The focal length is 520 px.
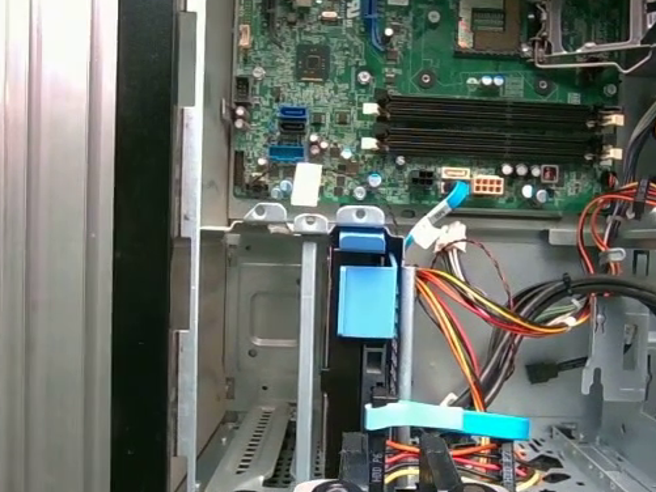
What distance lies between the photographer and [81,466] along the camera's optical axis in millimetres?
354

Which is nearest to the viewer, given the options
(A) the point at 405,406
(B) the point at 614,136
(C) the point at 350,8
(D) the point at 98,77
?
(A) the point at 405,406

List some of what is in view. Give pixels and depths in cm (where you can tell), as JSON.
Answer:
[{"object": "disk", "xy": [363, 330], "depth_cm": 18.7}, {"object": "cables", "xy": [503, 310]}]

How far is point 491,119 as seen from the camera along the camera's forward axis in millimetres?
318

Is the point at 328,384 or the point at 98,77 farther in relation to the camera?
the point at 98,77

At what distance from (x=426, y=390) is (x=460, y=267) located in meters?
0.090

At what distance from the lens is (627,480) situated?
0.263 meters

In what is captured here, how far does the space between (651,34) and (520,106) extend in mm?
83

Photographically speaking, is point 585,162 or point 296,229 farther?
point 585,162

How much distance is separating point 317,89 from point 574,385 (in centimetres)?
25.9

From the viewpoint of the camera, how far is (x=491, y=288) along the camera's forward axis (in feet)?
1.105

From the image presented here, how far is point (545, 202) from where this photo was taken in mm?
322

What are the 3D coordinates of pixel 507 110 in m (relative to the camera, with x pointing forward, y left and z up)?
(0.317, -0.112, 0.084)

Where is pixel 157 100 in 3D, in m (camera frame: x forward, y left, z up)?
(0.171, 0.055, 0.047)

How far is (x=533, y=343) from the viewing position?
1.107 ft

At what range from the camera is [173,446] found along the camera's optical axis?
177 millimetres

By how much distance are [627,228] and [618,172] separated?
1.57 inches

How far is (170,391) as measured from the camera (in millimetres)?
175
